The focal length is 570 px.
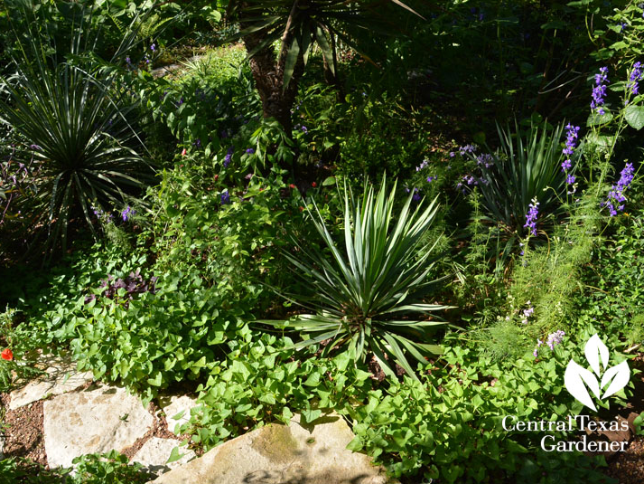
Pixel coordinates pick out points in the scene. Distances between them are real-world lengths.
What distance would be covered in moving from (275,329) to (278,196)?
2.57 feet

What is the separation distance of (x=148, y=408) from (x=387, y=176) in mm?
2324

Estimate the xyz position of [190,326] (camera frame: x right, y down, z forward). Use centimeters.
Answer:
(-69, 44, 299)

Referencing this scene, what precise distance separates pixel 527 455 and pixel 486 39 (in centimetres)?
311

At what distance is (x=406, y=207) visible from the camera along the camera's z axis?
10.3 ft

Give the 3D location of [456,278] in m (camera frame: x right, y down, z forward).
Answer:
(0.81, 0.22, 3.43)

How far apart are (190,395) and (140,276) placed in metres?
1.02

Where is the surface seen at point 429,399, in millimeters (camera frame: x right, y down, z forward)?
(459, 671, 2444)

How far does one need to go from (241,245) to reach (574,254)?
1.77 m

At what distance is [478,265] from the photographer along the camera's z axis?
10.9 feet

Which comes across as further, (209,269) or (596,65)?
(596,65)

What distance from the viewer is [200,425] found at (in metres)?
2.60

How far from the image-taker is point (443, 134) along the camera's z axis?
4.85 m

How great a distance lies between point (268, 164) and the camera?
13.4 ft

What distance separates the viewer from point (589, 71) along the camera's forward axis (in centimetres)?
445

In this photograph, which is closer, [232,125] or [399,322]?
[399,322]

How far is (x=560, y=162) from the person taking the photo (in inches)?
153

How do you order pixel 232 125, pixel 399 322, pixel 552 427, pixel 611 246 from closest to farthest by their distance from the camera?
pixel 552 427 → pixel 399 322 → pixel 611 246 → pixel 232 125

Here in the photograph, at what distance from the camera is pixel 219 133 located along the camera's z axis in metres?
4.31

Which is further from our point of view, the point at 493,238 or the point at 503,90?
the point at 503,90

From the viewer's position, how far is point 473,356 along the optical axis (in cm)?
293

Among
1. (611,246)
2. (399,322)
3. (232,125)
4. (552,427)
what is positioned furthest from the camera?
(232,125)

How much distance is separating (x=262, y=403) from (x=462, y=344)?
44.7 inches
